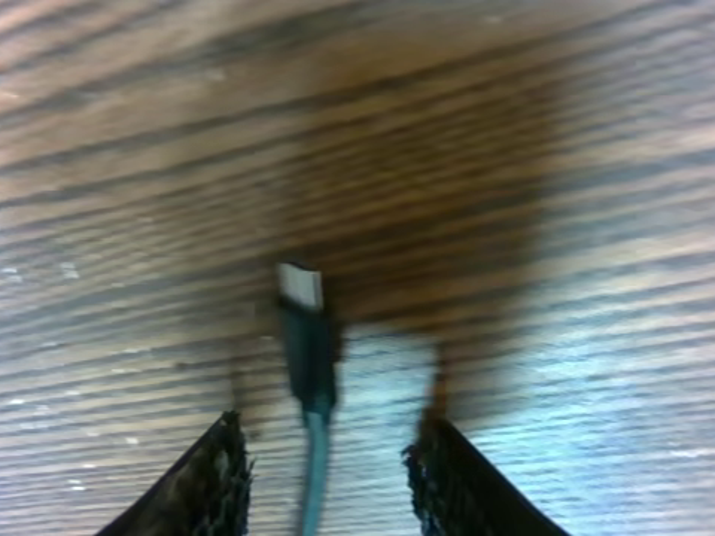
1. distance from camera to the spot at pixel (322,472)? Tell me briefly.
From the viewpoint of this photo, the spot at pixel (322,472) is 105 millimeters away.
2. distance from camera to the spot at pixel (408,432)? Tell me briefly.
From the viewpoint of this photo, the spot at pixel (408,432) is 98 millimeters away.
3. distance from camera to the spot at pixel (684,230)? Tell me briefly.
From the viewpoint of this photo, the spot at pixel (684,230) is 76 millimeters away.
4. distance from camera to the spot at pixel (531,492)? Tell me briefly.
From the viewpoint of this photo, the spot at pixel (531,492) is 101 millimeters away.
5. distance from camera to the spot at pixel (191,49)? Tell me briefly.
From the viewpoint of this photo, the spot at pixel (191,49) is 72 millimeters away.
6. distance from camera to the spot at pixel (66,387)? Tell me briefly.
From the viewpoint of this photo, the spot at pixel (66,387) is 104 millimeters away.
